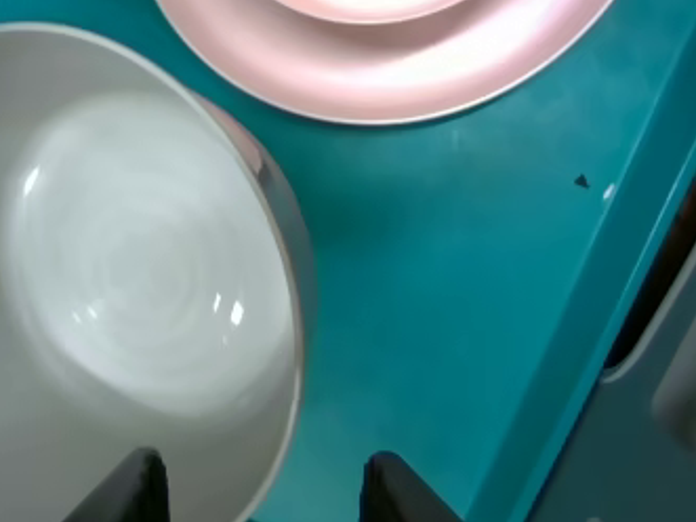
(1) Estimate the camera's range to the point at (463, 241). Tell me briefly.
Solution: Looks like 26.2 centimetres.
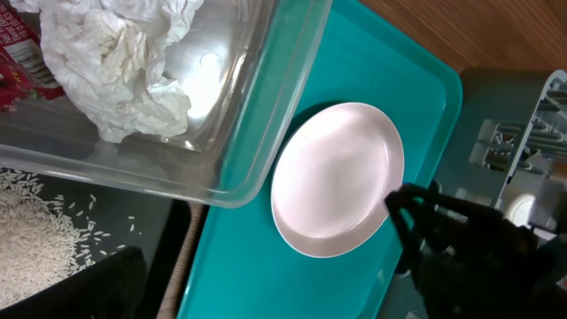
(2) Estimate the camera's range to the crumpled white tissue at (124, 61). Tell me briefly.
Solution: Looks like 18.2 centimetres.
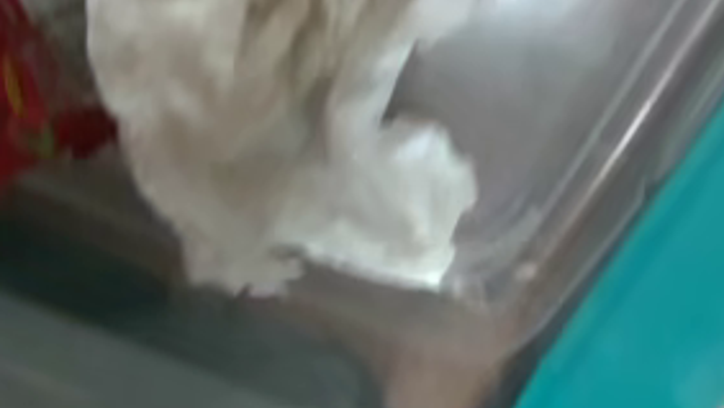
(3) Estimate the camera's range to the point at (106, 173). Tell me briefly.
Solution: Looks like 22.6 centimetres.
